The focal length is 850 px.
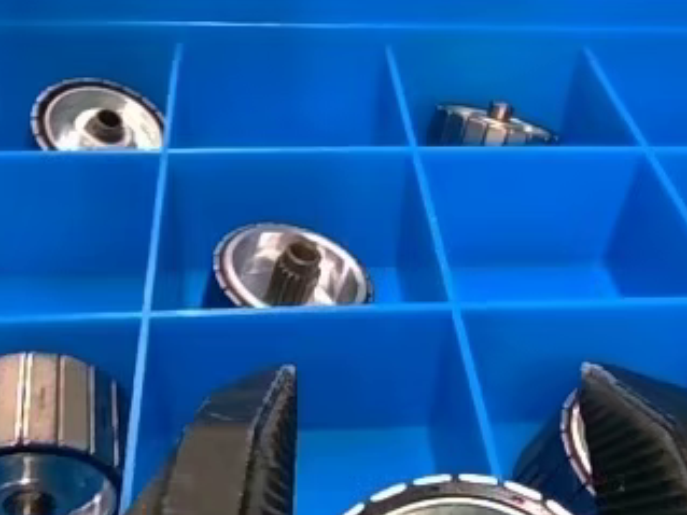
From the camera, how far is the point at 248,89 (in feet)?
0.716

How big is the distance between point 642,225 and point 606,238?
0.013 m

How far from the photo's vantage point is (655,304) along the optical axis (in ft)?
0.512

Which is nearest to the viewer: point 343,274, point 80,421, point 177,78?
point 80,421

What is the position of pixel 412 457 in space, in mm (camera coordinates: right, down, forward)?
(14, 40, 164)

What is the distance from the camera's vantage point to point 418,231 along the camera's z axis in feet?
0.590

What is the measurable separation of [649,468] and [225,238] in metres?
0.109

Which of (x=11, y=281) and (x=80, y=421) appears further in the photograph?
(x=11, y=281)

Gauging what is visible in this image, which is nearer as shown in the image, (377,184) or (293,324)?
(293,324)

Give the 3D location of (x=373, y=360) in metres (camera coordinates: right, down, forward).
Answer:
(0.006, 0.019, 0.158)

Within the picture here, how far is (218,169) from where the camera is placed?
18.3 cm

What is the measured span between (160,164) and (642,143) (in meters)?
0.110

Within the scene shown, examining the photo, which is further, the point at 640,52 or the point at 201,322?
the point at 640,52

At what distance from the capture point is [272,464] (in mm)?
83

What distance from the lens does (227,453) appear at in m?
0.080

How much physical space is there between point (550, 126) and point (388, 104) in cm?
4.9

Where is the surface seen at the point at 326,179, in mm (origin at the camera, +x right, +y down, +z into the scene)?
(-4, -17, 187)

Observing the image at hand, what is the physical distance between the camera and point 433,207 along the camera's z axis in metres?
0.194

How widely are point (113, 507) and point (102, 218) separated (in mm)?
68

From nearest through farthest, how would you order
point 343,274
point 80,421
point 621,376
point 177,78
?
1. point 621,376
2. point 80,421
3. point 343,274
4. point 177,78

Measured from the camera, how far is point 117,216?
0.187 metres

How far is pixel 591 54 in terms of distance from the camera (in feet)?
0.724
